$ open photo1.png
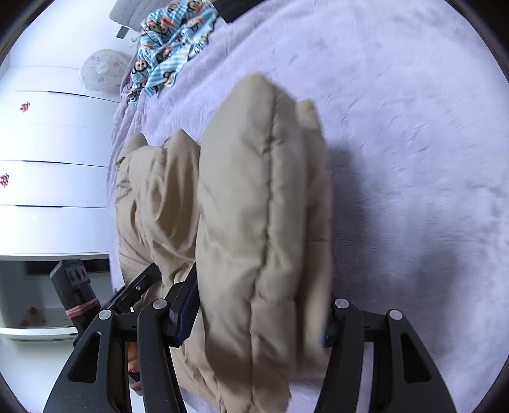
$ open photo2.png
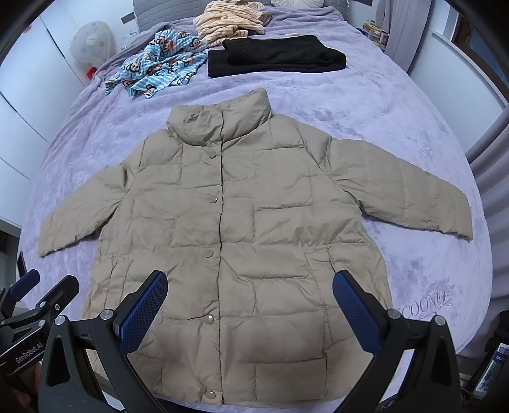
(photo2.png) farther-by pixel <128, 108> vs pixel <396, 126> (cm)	11
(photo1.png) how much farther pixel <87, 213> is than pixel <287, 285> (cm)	108
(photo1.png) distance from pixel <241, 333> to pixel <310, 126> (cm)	11
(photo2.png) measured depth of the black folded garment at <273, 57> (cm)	49
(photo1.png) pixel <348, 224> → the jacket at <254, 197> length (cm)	9
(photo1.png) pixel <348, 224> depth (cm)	13
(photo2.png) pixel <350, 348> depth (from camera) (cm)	20
